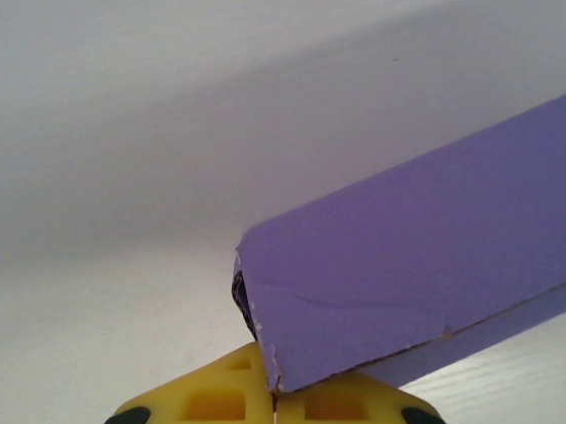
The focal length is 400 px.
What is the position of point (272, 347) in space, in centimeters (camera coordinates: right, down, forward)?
(-0.2, 2.4, 6.9)

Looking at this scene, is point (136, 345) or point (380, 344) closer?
point (380, 344)

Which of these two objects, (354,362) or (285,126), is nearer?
(354,362)

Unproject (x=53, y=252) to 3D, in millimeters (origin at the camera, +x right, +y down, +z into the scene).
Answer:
(-104, 18, 176)

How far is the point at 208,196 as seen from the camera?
0.182 metres

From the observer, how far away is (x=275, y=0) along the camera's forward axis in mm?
184

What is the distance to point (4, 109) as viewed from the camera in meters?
0.173

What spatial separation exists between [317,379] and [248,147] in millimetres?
131

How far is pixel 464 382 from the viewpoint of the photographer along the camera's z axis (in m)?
0.192

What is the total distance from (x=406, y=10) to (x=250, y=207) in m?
0.119

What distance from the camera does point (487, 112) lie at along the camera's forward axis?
19.4cm

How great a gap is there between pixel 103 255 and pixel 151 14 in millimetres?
111

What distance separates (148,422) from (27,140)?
0.531ft

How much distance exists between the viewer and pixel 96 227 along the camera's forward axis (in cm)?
17.8

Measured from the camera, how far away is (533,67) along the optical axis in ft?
0.644

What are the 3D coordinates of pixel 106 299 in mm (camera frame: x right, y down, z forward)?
(-80, 40, 178)

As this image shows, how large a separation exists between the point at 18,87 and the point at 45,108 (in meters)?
0.015

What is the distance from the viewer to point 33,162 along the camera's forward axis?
0.175 m

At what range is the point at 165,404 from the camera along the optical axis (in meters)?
0.064

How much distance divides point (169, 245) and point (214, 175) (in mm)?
38

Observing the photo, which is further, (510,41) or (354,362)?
(510,41)
